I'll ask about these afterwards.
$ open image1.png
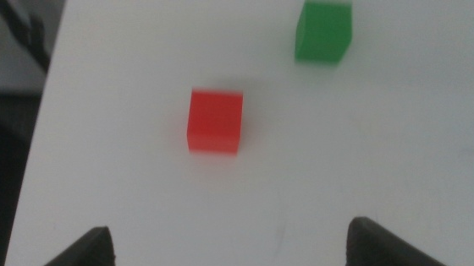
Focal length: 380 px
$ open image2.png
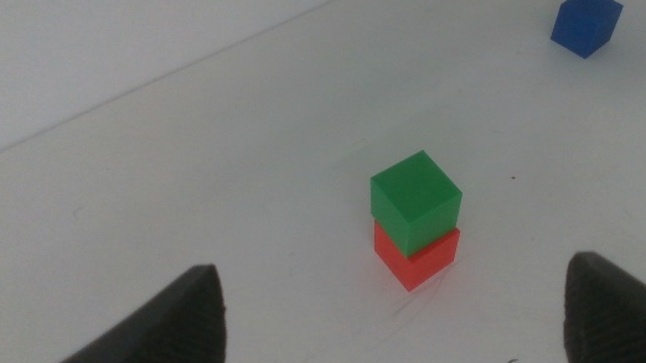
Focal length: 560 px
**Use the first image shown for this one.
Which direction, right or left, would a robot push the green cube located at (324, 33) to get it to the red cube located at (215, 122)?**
left

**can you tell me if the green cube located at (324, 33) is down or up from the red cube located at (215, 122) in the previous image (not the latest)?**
up

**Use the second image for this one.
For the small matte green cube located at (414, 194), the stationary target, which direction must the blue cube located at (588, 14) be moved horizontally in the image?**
left

